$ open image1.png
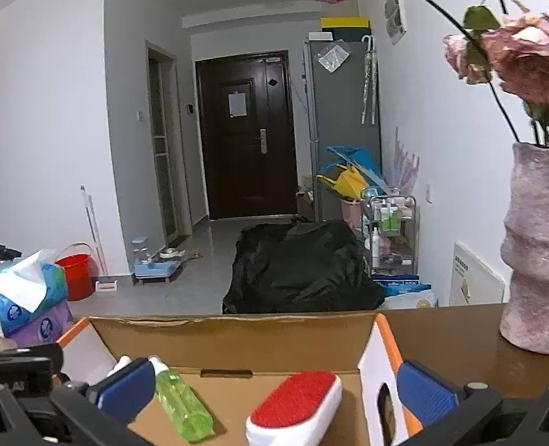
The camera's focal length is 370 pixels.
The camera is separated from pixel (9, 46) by 235 cm.
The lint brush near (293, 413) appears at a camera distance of 24 cm.
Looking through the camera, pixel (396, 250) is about 189 cm away.
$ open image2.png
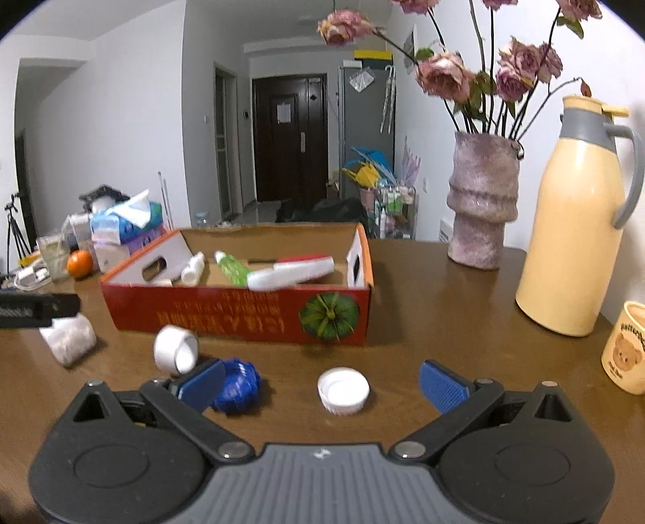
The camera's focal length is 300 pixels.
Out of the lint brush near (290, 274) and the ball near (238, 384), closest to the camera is the ball.
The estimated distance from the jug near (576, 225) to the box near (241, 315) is 40 cm.
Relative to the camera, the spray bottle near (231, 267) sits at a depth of 43 cm.
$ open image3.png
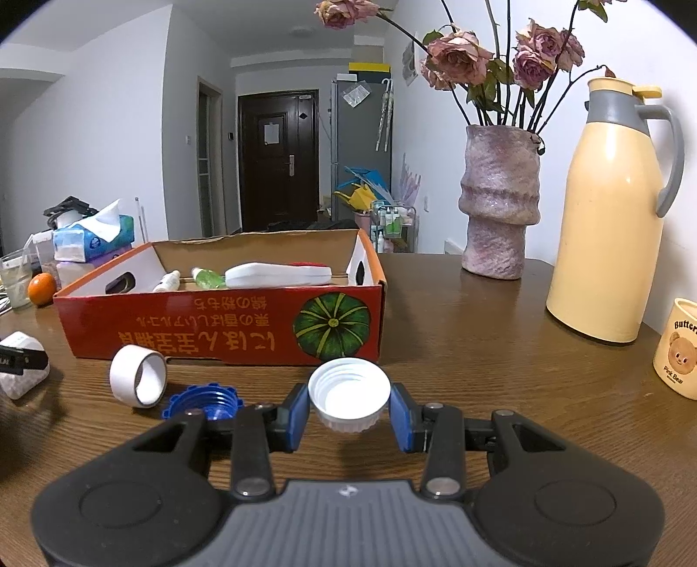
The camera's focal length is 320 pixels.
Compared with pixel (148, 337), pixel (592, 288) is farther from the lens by 4 cm.
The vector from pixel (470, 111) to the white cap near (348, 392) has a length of 130 cm.
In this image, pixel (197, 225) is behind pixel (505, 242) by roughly 269 cm.
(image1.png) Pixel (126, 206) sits 278 cm from the camera.
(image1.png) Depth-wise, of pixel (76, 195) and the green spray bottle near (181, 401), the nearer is the green spray bottle near (181, 401).
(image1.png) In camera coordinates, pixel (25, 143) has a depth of 252 cm.
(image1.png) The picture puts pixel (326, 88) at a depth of 276 cm.
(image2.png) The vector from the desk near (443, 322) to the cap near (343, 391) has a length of 18 cm.
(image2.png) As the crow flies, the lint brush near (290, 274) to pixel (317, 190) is 463 cm.
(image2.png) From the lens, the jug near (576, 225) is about 26 cm away.
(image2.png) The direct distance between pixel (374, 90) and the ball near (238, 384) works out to 305 cm.
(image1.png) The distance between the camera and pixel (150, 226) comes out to 321 cm.
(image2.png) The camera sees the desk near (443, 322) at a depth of 35 cm.
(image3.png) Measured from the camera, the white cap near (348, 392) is 15 cm away.
